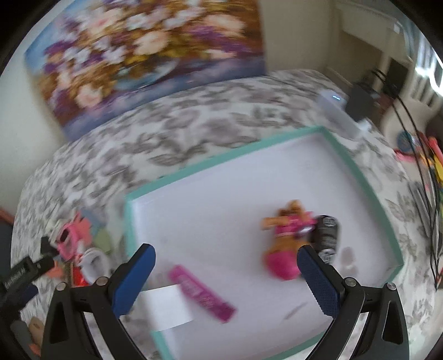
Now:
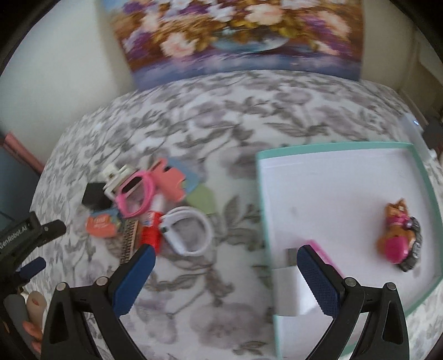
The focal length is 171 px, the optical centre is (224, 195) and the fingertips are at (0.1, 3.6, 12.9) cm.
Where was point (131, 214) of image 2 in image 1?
[69, 257]
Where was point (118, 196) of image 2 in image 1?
[59, 245]
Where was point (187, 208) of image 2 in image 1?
[93, 249]
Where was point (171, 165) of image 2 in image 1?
[83, 216]
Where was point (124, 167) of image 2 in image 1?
[58, 222]
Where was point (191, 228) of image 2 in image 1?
[101, 264]
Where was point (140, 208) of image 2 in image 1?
[72, 252]
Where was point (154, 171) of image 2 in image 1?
[74, 222]
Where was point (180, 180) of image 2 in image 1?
[88, 227]
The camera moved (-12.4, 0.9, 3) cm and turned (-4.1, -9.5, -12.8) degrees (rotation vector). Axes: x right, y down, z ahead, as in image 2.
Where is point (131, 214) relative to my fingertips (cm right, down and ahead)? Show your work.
Same point in image 1: (69, 257)
Lens distortion: too large to triangulate
Depth by eye ≈ 19.8 cm
Right of the camera ≈ -12.1 cm
Down from the camera ≈ 2.5 cm
Offset = (right, down, depth) - fingertips = (-12.1, 2.5, 19.8) - (0.1, 3.6, 12.9) = (-12.2, -1.1, 6.9) cm
Would closing now pinch that exact spot? no
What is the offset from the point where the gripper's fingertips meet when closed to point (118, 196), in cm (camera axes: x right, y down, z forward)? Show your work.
Same point in image 1: (59, 245)
Lens distortion: too large to triangulate
Depth by eye ≈ 20.1 cm
Right of the camera ≈ -14.5 cm
Down from the camera ≈ 0.2 cm
Offset = (right, down, depth) - fingertips = (-14.5, 0.2, 20.1) - (0.1, 3.6, 12.9) = (-14.6, -3.4, 7.2) cm
Would closing now pinch that exact spot? no
